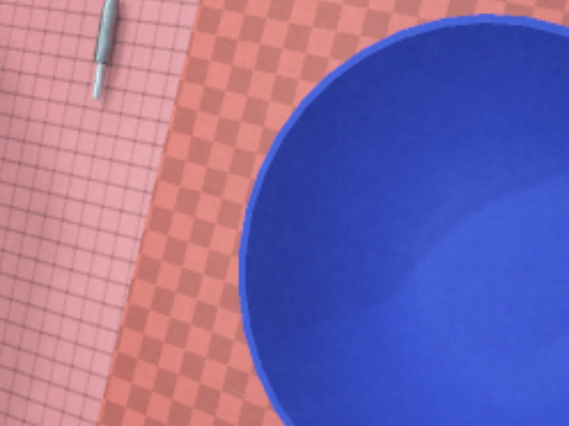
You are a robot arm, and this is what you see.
From the camera, how far is the bowl at (x=492, y=271)? -> about 24.9 centimeters
Which of these two is further from the camera: the spot at (x=212, y=303), the spot at (x=290, y=209)? -> the spot at (x=212, y=303)
Estimate how far the bowl at (x=492, y=271) lies from the plug at (x=106, y=42) in the physical scene. -> about 21.9 centimeters
Estimate the true distance between the spot at (x=242, y=17) and the spot at (x=290, y=209). -> about 11.2 centimeters
So how far is the spot at (x=212, y=303) from the spot at (x=212, y=353)? -> about 2.3 centimeters
